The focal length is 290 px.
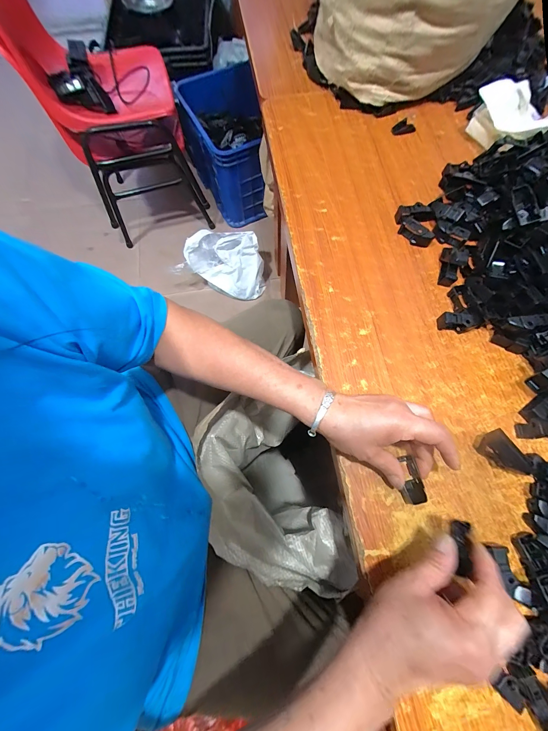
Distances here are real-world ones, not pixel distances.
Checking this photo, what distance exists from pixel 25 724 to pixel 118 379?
0.212 metres

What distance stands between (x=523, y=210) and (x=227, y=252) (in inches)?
31.61

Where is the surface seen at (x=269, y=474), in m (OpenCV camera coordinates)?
(-0.012, 0.281, 0.737)

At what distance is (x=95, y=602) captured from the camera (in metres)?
0.208

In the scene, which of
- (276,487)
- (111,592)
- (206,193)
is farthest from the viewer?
(206,193)

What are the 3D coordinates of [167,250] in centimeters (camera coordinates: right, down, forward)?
(-44.2, -47.6, 118.5)

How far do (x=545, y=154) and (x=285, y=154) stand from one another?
1.241ft

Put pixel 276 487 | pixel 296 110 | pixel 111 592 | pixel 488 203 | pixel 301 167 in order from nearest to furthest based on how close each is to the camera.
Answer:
pixel 111 592 → pixel 488 203 → pixel 301 167 → pixel 296 110 → pixel 276 487

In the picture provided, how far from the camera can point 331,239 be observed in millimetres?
443

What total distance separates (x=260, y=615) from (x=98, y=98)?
125.4cm

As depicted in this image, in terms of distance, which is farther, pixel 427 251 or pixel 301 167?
pixel 301 167

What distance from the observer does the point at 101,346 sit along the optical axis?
0.236 meters

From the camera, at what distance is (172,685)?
0.335m

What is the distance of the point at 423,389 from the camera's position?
366 millimetres

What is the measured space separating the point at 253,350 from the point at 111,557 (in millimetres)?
223

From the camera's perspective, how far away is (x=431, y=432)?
0.904 ft

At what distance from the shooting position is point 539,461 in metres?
0.320

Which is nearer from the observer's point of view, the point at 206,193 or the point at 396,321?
the point at 396,321

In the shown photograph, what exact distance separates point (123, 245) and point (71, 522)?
4.065 feet

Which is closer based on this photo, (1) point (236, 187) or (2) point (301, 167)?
(2) point (301, 167)

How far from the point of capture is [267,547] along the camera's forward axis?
43.0cm

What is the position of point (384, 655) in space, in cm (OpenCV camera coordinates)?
(8.3, 21.8, 21.5)

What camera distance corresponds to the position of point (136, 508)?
0.845ft
